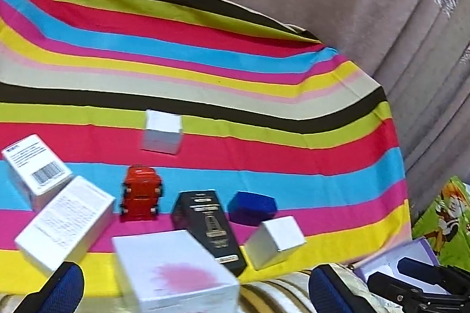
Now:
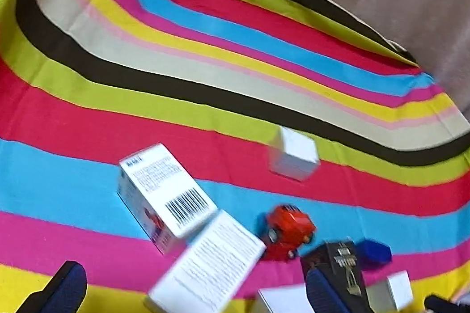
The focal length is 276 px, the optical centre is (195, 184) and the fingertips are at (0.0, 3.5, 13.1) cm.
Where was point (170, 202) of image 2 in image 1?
[34, 172]
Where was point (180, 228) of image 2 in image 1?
[40, 189]
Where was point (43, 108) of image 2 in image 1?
out of view
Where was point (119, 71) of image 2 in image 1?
[17, 91]
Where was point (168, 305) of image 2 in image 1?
[29, 247]
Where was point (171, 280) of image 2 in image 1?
[32, 228]
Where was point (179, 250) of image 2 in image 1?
[41, 206]
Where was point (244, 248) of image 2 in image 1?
[94, 201]
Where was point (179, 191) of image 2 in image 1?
[43, 164]
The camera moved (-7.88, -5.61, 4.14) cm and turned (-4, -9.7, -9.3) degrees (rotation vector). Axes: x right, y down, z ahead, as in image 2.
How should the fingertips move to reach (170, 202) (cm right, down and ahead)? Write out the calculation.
Match in image 1: (34, 172)
Lens distortion: too large to triangulate
Depth ≈ 18.3 cm
Right of the camera = (x - centre x) · depth / focal length = (170 - 195) · 18.3 / 276 = -1.7 cm
Down from the camera = (y - centre y) · depth / focal length = (202 - 184) · 18.3 / 276 = 1.2 cm
Offset = (right, down, depth) - fingertips = (-1.7, 1.2, 18.3) - (0.0, 3.5, 13.1) = (-1.7, -2.3, 5.2) cm
Is that point where the fingertips would close? no
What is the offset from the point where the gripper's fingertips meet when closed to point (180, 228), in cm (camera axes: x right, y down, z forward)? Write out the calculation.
Match in image 1: (40, 189)
Lens distortion: too large to triangulate
Depth ≈ 17.5 cm
Right of the camera = (x - centre x) · depth / focal length = (180 - 195) · 17.5 / 276 = -1.0 cm
Down from the camera = (y - centre y) · depth / focal length = (228 - 184) · 17.5 / 276 = 2.8 cm
Offset = (right, down, depth) - fingertips = (-1.0, 2.8, 17.5) - (0.0, 3.5, 13.1) = (-1.0, -0.7, 4.4) cm
Is that point where the fingertips would close? no
